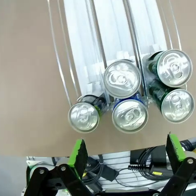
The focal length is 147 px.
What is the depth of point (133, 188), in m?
0.62
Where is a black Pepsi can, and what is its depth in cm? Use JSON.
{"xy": [84, 117], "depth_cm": 23.2}
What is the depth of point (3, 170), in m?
1.16
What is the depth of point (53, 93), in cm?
35.8
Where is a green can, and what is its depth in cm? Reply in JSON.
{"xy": [178, 105], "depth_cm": 20.3}
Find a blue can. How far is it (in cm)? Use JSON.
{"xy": [130, 115], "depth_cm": 21.1}
